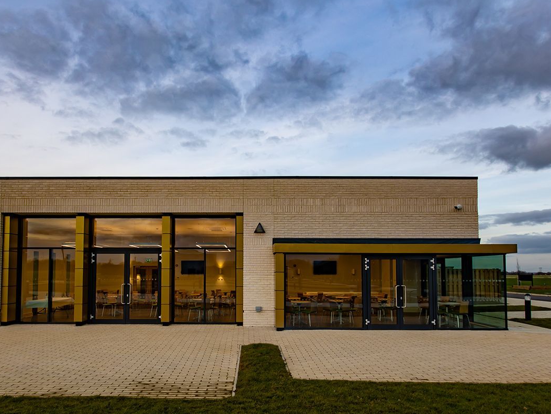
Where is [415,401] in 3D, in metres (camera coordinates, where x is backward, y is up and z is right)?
(-7.03, -2.77, 1.98)

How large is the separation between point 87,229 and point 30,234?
202cm

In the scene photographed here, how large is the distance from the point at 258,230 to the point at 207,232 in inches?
69.9

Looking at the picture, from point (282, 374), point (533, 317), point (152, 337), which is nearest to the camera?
point (282, 374)

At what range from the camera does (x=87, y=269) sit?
49.5 ft

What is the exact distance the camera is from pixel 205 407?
6550 mm

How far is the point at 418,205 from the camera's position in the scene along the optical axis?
15.7 metres

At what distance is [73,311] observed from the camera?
15.0 m

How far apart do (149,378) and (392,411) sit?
399 centimetres

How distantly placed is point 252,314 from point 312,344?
11.6ft

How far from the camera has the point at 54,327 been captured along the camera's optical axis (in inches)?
563

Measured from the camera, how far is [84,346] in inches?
442

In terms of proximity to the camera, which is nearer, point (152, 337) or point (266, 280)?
point (152, 337)

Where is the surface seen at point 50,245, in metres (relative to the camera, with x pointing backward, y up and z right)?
(-15.37, -1.26, -7.33)

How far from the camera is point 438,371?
8.99m

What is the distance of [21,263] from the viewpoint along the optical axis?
1530 centimetres

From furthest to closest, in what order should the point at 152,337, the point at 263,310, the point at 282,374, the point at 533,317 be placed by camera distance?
the point at 533,317
the point at 263,310
the point at 152,337
the point at 282,374

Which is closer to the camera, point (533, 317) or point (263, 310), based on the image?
point (263, 310)

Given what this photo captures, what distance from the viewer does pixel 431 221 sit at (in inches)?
618

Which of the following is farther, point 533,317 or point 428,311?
point 533,317

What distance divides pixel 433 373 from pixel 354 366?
1.39m

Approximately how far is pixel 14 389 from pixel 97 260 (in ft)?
26.7

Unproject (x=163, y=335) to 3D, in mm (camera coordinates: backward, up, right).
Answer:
(-12981, -3468, -3041)
